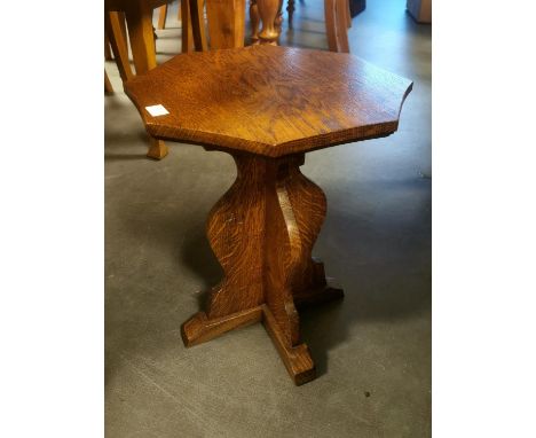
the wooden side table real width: 0.4 meters
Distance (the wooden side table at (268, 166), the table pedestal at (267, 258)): 0.2 meters
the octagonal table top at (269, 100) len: 0.5 meters
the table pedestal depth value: 1.5 meters
